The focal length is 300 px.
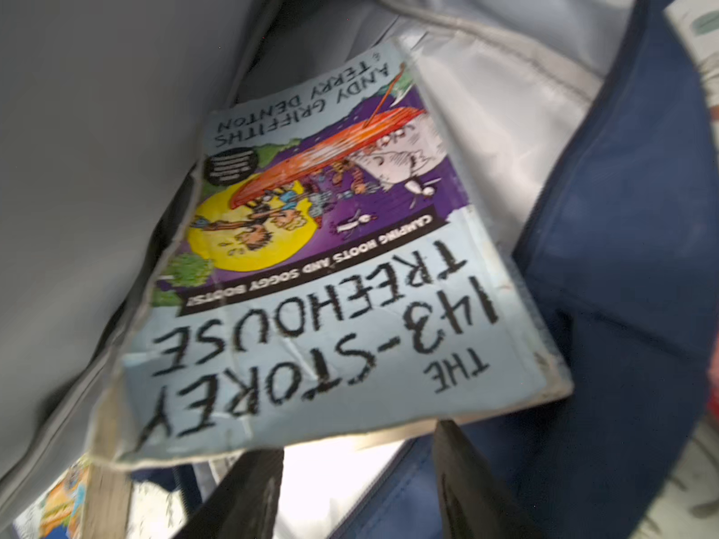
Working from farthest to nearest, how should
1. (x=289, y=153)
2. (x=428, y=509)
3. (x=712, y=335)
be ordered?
(x=289, y=153)
(x=428, y=509)
(x=712, y=335)

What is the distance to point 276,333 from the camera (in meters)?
0.135

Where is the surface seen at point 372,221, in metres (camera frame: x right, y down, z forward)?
(0.006, -0.022, 0.147)

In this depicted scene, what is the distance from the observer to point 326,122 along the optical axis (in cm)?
17.9

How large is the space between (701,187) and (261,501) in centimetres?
19.0

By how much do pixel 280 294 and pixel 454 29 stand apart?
167 millimetres

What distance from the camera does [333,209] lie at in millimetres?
154

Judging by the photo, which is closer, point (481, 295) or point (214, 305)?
point (481, 295)

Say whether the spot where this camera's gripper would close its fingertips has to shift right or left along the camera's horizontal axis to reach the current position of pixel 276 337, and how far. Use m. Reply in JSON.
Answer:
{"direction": "left", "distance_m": 0.037}

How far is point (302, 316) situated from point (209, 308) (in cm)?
4.6

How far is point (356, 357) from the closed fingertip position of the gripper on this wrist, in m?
0.033

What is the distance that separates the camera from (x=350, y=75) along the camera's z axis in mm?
186

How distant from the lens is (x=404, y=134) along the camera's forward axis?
0.159 m

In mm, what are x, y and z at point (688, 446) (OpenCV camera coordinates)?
(125, 63, 115)

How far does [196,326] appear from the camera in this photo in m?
0.141

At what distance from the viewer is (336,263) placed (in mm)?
143

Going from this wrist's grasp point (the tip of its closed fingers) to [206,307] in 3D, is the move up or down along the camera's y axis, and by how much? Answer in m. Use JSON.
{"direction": "up", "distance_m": 0.032}

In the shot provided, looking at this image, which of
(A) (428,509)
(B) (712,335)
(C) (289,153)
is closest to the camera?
(B) (712,335)

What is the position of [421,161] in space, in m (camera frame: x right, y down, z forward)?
(0.031, -0.051, 0.150)

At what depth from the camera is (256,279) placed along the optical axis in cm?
14.8

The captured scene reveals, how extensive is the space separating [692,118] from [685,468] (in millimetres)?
135

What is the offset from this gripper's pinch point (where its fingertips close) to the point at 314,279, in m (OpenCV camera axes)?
(-0.021, -0.044, 0.046)

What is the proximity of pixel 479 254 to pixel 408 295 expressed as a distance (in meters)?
0.035

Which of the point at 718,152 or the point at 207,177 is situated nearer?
the point at 718,152

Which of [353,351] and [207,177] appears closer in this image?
[353,351]

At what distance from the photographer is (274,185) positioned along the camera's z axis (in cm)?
17.0

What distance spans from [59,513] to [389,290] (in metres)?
0.403
